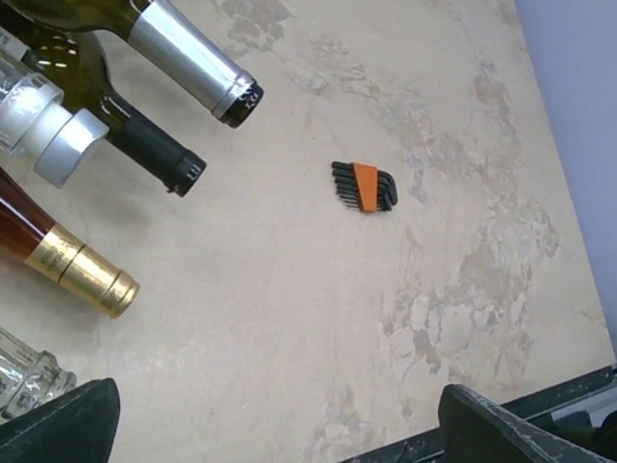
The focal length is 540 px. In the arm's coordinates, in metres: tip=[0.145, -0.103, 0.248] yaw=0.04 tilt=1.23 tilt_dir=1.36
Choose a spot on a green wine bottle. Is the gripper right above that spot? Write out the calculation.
Green wine bottle: pixel (148, 23)
Where the gripper would land: (69, 433)
Error right in the picture ≈ -0.024 m (measured parallel to the ground, though from here the point appears right of the landing spot)
Error up in the picture ≈ 0.183 m
Picture right, in the arm's axes = (cos(yaw), sin(yaw)) = (cos(0.04), sin(0.04)) = (0.999, 0.040)
Picture up, in the arm's axes = (-sin(yaw), cos(yaw)) = (-0.040, 0.999)
Move = error right · picture right + error up · picture up = -0.024 · (0.999, 0.040) + 0.183 · (-0.040, 0.999) = (-0.031, 0.182) m
New position = tip + move = (0.145, -0.103) + (-0.031, 0.182) = (0.114, 0.079) m
Distance to move = √((-0.031)² + 0.182²) = 0.185 m
Lined up (within 0.02 m)? 0.185 ≥ 0.02, so no
